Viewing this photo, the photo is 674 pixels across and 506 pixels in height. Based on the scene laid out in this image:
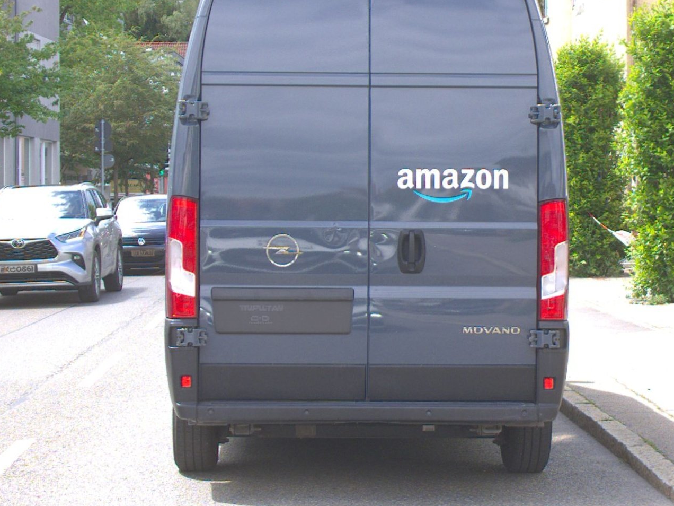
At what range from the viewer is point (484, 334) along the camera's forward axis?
28.6ft

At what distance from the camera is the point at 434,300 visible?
8711mm

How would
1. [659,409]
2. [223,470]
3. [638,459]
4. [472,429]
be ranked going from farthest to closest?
[659,409]
[638,459]
[223,470]
[472,429]

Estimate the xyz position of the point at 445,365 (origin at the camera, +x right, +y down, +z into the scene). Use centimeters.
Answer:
(52, 54, 874)

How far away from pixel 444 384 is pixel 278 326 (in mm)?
848

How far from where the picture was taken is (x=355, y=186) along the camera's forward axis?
8.68 meters

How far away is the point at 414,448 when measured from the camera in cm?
959

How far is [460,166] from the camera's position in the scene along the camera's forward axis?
8.72 m

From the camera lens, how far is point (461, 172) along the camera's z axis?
28.6 ft

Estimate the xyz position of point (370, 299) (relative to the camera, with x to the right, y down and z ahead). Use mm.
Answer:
(158, 223, 8711)

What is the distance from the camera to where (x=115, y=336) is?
19.5 metres

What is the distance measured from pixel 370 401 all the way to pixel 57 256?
17338 millimetres

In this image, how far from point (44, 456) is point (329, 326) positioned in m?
2.58

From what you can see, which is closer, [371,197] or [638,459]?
[371,197]

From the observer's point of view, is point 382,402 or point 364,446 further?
point 364,446

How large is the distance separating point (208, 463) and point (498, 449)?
4.97 feet

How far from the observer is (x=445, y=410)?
8727 millimetres

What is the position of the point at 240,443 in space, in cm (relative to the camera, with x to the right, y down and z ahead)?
(-47, 93, 893)

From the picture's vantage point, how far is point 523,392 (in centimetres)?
876

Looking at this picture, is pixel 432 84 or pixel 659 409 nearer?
pixel 432 84

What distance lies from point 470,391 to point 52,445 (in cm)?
338

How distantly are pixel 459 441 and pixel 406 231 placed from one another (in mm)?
1070

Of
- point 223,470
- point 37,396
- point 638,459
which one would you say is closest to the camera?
point 223,470
